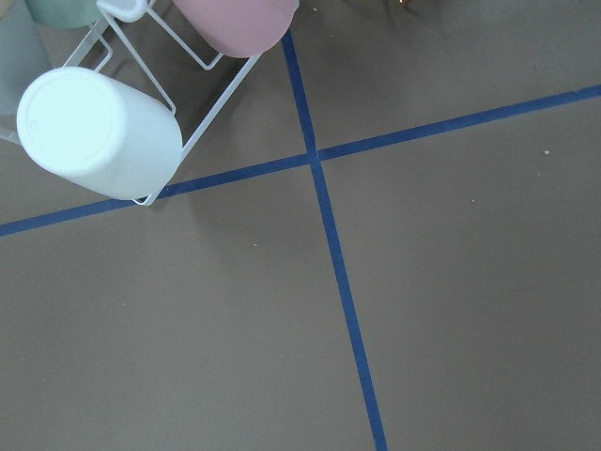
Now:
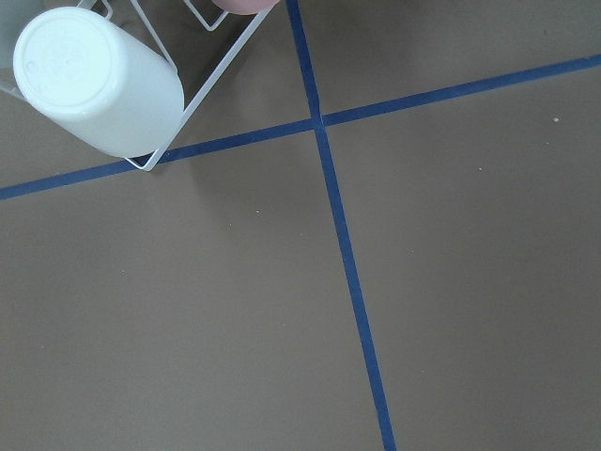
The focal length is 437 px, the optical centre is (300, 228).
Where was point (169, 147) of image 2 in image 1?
[168, 183]
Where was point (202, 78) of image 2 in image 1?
[200, 115]
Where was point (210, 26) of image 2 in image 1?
[207, 66]
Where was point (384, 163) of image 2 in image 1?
[379, 196]
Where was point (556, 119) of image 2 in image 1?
[547, 152]
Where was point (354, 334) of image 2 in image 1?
[352, 364]
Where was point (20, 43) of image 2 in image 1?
[22, 104]
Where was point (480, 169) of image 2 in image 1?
[473, 201]
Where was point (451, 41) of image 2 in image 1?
[442, 77]
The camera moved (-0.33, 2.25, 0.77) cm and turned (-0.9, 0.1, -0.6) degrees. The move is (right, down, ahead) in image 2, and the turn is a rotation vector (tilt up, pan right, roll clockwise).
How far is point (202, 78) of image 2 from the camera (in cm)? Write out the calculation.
Match in image 1: (200, 115)
Lens distortion: small
Without the rotation = (200, 115) rotated by (0.9, -0.1, 0.6) degrees = (200, 107)
Disparity in y = 107 - 78 = 29 px
Pixels from centre = 107 - 228 = -121 px
Depth = (focal length · move down - pixels from centre · move ahead) / disparity = (437 · 2.25 - (-121) · 0.77) / 29 = (983.25 - (-93.17)) / 29 = 1076.42 / 29 = 37.1 cm
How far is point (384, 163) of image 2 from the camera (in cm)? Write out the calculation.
Match in image 1: (379, 196)
Lens distortion: small
Without the rotation = (379, 196) rotated by (0.9, -0.1, 0.6) degrees = (379, 190)
Disparity in y = 190 - 163 = 27 px
Pixels from centre = 190 - 228 = -38 px
Depth = (focal length · move down - pixels from centre · move ahead) / disparity = (437 · 2.25 - (-38) · 0.77) / 27 = (983.25 - (-29.26)) / 27 = 1012.51 / 27 = 37.5 cm
